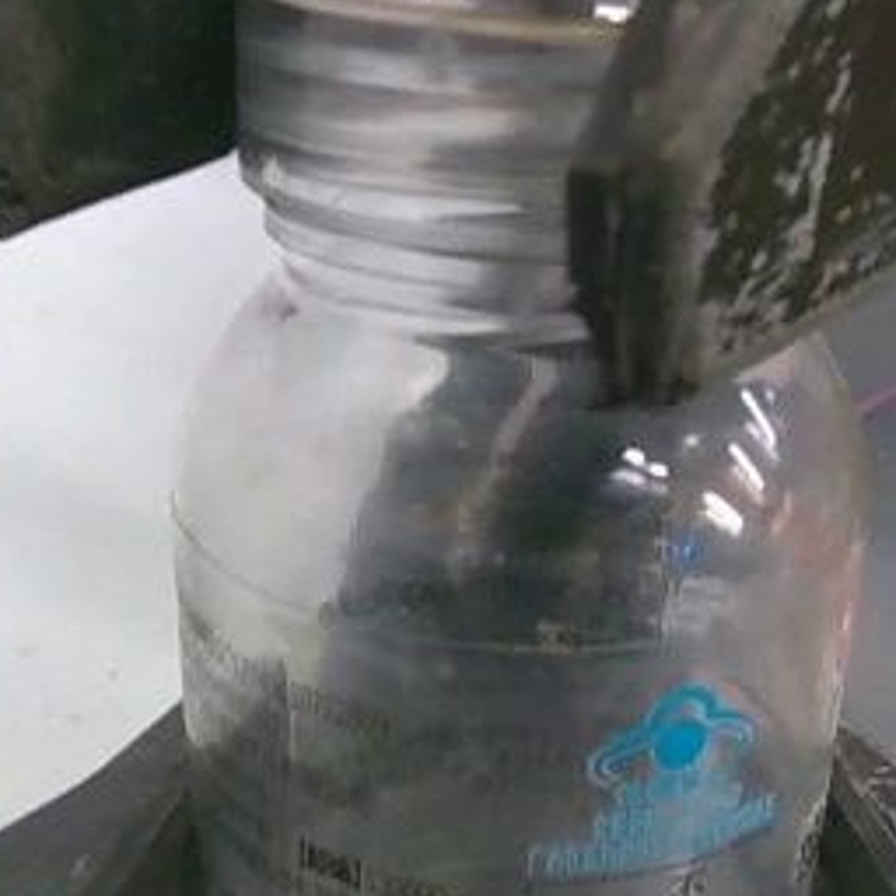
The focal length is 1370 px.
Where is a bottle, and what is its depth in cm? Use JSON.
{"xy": [519, 628], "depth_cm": 8.6}
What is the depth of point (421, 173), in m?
0.080
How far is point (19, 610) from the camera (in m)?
0.472
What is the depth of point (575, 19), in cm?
7.4
